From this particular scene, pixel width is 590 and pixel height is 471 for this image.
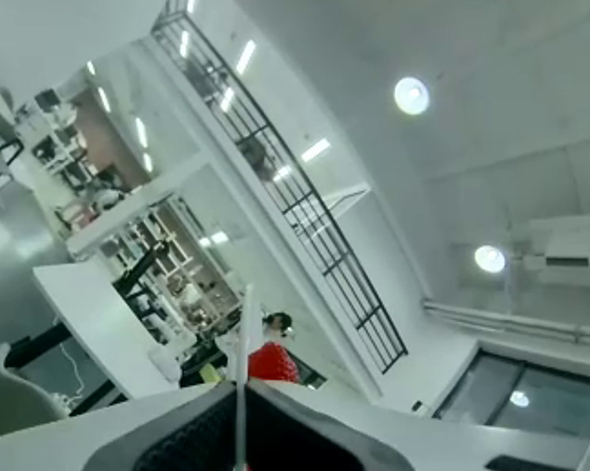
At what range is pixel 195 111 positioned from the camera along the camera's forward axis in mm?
3921

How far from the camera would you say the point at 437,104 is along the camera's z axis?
478.4cm

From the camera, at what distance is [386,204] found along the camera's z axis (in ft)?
19.08

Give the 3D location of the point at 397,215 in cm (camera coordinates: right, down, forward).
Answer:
(220.6, -43.1, 595.8)

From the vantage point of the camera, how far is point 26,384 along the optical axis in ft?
0.98

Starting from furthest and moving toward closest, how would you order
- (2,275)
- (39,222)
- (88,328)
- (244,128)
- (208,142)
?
(244,128) → (208,142) → (39,222) → (2,275) → (88,328)

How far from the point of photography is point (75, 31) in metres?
1.38

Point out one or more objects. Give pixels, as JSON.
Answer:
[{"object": "plate", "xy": [243, 408]}]

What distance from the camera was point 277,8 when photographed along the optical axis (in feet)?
15.68

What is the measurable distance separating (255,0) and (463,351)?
831.8 centimetres

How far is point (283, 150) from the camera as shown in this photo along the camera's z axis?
17.063 feet

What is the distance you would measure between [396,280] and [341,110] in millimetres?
3774

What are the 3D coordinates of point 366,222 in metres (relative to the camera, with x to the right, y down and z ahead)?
(1.498, -0.267, 5.830)

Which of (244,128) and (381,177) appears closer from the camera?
(244,128)

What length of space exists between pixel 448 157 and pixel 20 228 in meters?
6.92

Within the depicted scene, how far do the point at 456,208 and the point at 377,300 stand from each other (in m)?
2.55

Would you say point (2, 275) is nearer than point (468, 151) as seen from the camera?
Yes

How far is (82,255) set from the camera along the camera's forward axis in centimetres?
333.8
